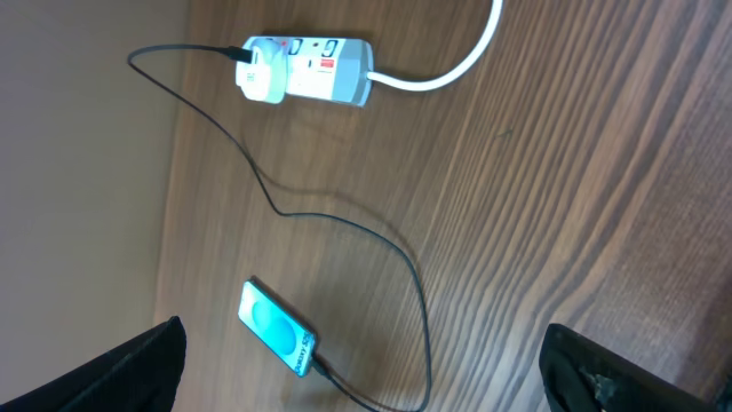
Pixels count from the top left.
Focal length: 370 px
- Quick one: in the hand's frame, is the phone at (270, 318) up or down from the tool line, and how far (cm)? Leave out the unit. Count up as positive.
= -28.0
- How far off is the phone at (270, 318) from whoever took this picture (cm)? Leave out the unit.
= 50.6
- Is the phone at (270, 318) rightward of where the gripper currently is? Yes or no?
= No
